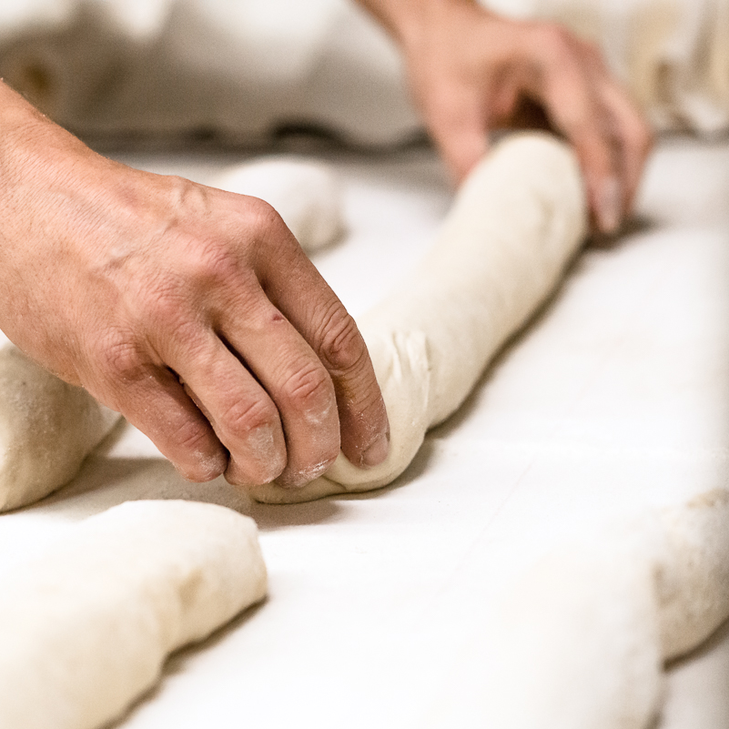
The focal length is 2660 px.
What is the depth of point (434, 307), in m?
1.09
